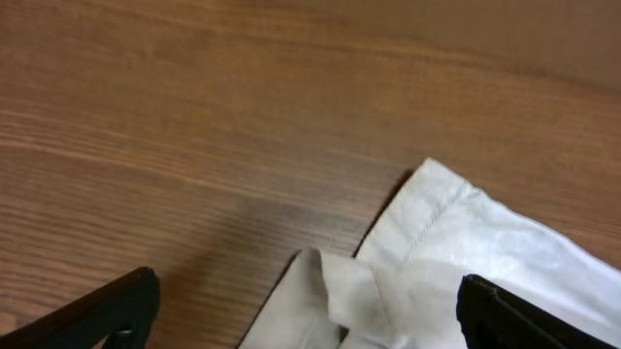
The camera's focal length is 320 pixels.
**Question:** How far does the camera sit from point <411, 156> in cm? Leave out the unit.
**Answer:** 22.3

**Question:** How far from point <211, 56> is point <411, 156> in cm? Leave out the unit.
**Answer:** 16.5

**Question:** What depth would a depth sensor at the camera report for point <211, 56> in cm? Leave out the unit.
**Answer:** 23.5

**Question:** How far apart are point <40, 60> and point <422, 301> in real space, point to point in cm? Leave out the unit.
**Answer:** 30.0

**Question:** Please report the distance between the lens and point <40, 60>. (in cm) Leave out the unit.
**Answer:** 21.7

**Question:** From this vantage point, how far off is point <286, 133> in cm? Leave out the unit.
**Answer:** 21.8

